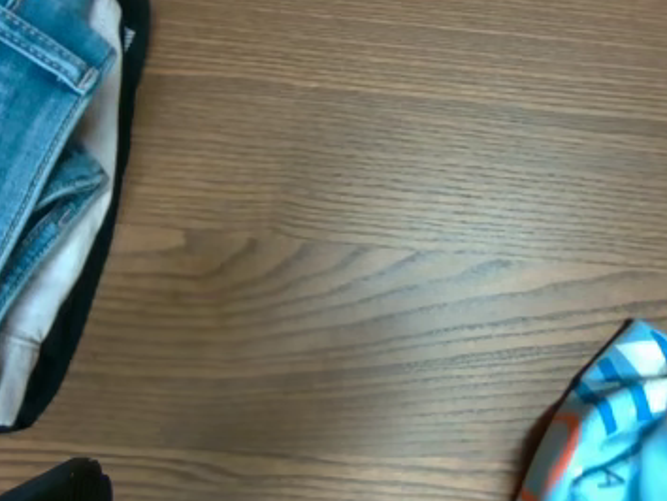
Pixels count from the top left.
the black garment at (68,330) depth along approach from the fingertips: 8.0 in
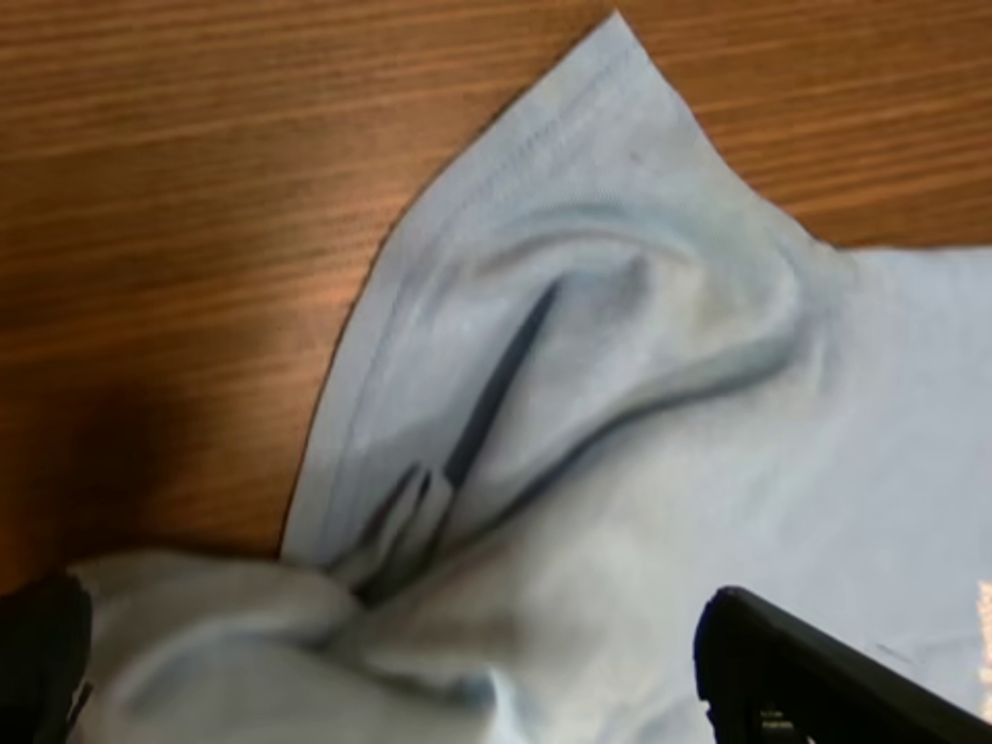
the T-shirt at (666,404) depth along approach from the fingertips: 3.5 in
